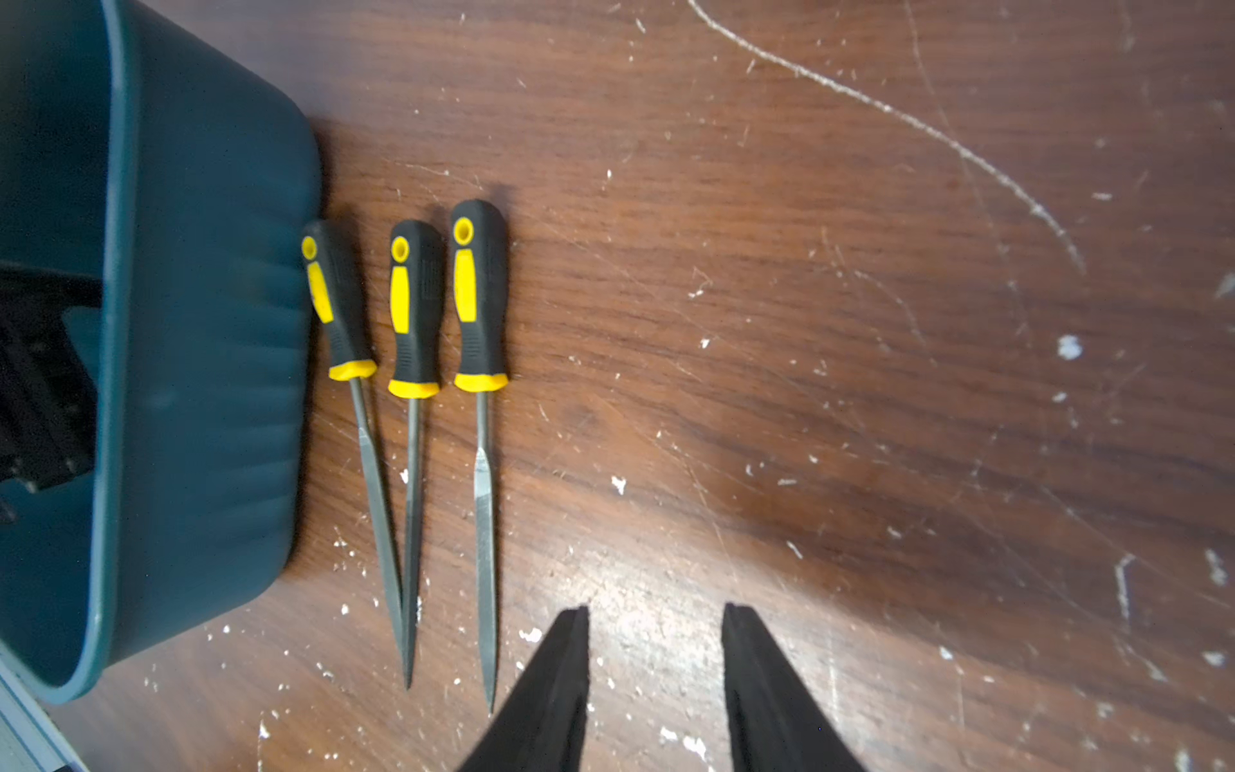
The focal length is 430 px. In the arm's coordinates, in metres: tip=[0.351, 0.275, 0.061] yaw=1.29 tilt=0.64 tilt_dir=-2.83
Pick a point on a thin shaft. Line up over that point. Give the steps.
Thin shaft: pixel (486, 585)
Spot straight below the gripper: (703, 571)
Gap right in the image ≈ -0.083 m
Gap up in the image ≈ -0.016 m
Image right, in the arm's axes = (cos(yaw), sin(yaw)) = (cos(1.29), sin(1.29)) = (0.277, 0.961)
Image up, in the arm's axes = (-sin(yaw), cos(yaw)) = (-0.961, 0.277)
Move = gap right * image right + gap up * image up = -0.083 * (0.277, 0.961) + (-0.016) * (-0.961, 0.277) = (-0.008, -0.084) m
Target = tip + move = (0.351, 0.275) + (-0.008, -0.084) = (0.343, 0.191) m
Distance to move = sqrt((-0.008)^2 + (-0.084)^2) = 0.084 m
Lined up before moving (within 0.02 m)? 0.084 >= 0.02, so no
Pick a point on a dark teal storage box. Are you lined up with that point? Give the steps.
Dark teal storage box: pixel (161, 172)
Spot straight below the gripper: (703, 571)
Gap right in the image ≈ -0.162 m
Gap up in the image ≈ 0.117 m
Image right, in the arm's axes = (cos(yaw), sin(yaw)) = (cos(1.29), sin(1.29)) = (0.277, 0.961)
Image up, in the arm's axes = (-sin(yaw), cos(yaw)) = (-0.961, 0.277)
Move = gap right * image right + gap up * image up = -0.162 * (0.277, 0.961) + 0.117 * (-0.961, 0.277) = (-0.157, -0.123) m
Target = tip + move = (0.351, 0.275) + (-0.157, -0.123) = (0.194, 0.152) m
Distance to move = sqrt((-0.157)^2 + (-0.123)^2) = 0.199 m
Lined up (within 0.02 m)? 0.199 >= 0.02, so no
